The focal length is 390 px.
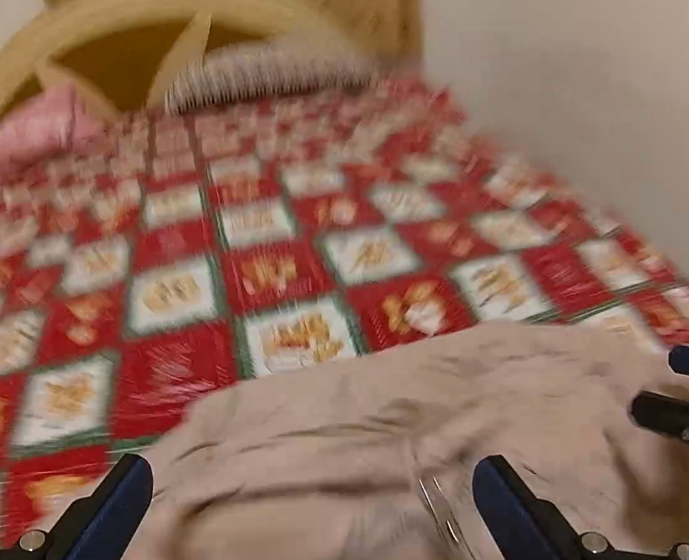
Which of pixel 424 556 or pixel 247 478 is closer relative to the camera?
pixel 424 556

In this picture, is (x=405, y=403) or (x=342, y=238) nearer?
(x=405, y=403)

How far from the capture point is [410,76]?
4.878ft

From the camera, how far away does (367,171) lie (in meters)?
0.545

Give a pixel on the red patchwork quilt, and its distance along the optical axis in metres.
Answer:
(180, 365), 0.255 metres

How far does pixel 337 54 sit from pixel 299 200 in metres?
0.826

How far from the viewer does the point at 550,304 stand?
0.321 m

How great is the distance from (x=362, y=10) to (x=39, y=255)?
141.0 cm

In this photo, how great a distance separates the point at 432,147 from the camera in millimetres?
653

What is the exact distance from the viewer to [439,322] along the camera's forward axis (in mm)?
298

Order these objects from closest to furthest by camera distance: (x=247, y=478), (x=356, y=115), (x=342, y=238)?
(x=247, y=478)
(x=342, y=238)
(x=356, y=115)

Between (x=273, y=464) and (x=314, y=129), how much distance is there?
683 mm

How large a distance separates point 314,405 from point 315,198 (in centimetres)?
30.7

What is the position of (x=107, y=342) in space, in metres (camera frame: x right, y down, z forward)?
(-0.192, 0.045, 0.271)

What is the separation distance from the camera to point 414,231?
1.358 ft

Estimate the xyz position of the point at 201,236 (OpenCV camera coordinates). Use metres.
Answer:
(-0.151, -0.050, 0.396)

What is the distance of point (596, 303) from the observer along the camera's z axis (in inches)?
12.82

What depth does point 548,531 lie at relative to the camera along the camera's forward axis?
6.1cm
